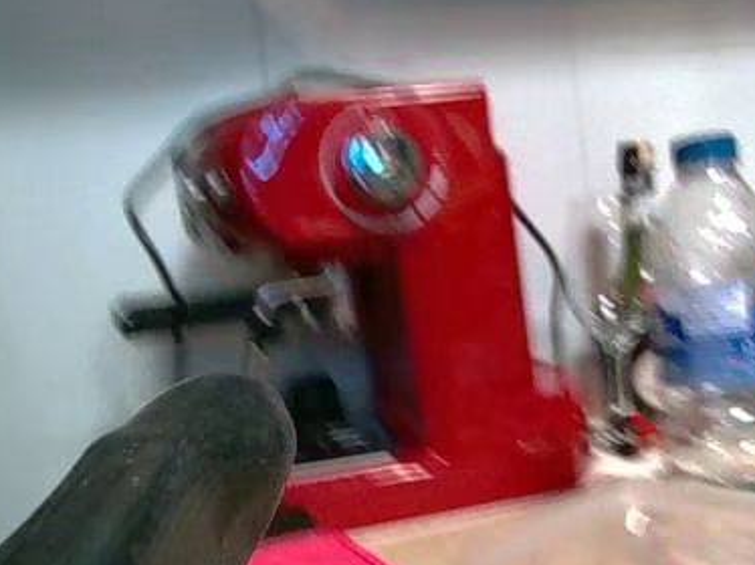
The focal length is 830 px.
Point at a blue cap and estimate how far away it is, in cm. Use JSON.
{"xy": [715, 146], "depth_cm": 38.3}
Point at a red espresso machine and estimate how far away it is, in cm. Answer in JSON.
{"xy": [370, 182], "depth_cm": 50.6}
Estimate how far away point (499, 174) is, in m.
0.538
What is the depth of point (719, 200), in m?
0.379
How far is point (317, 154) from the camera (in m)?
0.499
